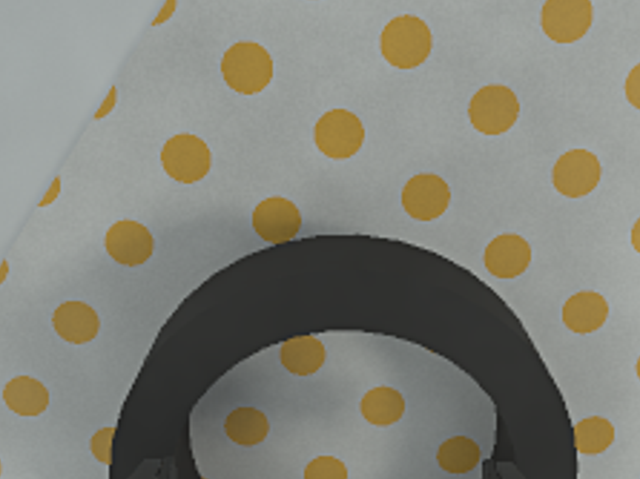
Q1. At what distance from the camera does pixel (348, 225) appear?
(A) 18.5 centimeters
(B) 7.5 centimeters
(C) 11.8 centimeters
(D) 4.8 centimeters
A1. (A)

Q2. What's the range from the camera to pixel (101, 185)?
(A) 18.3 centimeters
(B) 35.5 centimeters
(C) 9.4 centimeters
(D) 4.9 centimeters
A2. (A)

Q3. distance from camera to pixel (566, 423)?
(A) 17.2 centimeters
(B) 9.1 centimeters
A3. (A)

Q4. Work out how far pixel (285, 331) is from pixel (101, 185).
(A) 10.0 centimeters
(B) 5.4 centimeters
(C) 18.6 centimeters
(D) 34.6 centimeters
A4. (B)

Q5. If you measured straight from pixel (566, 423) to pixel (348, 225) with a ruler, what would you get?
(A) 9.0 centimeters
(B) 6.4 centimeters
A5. (B)

